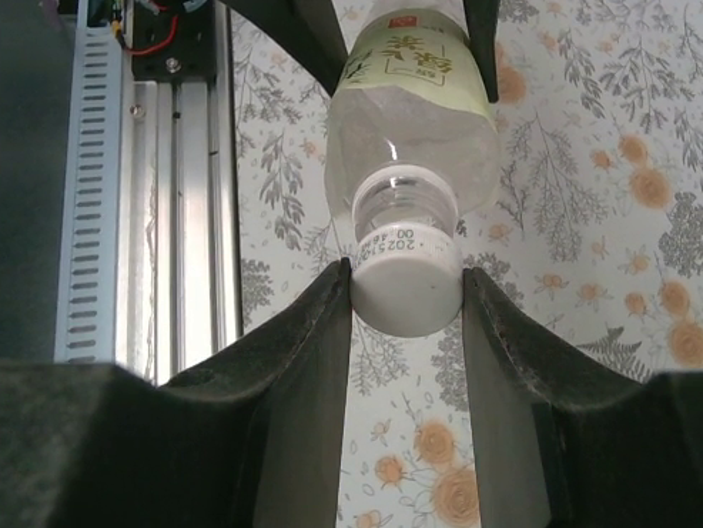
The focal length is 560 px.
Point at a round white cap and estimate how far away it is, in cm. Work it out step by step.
Position in the image: (407, 276)
Endpoints: (407, 223), (407, 336)
Size in pixels = 336 - 223 = 113 px
True size ~ 3.0 cm
Distance from the camera = focal length * true size / size in pixels = 560 * 3.0 / 113 = 14.9 cm
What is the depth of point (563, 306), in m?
0.480
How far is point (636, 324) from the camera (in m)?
0.484
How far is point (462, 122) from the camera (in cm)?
17.7
